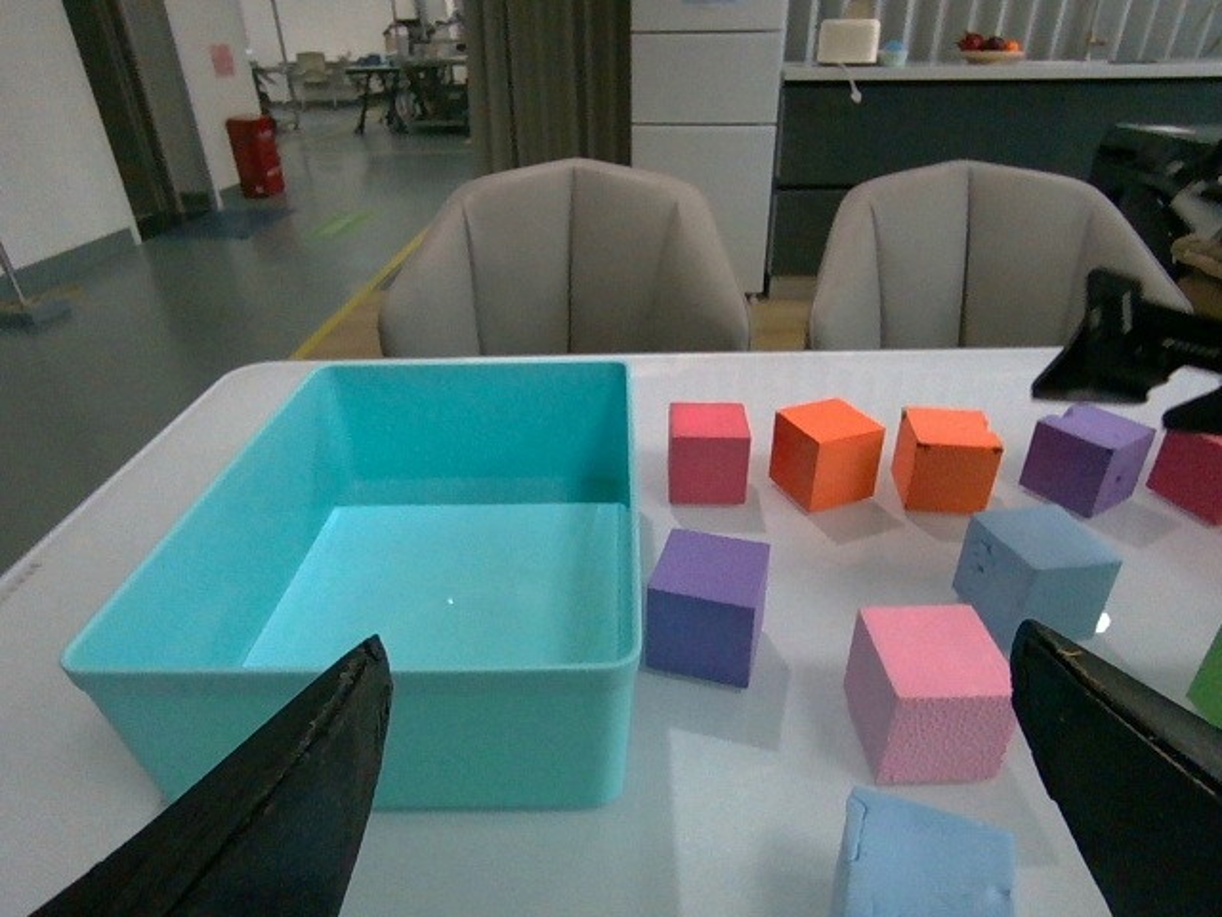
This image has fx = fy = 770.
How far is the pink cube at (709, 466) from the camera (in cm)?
59.1
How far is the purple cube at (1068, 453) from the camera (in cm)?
55.0
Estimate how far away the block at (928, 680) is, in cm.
37.0
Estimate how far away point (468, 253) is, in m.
1.04
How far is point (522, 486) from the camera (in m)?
0.61
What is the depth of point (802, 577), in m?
0.51
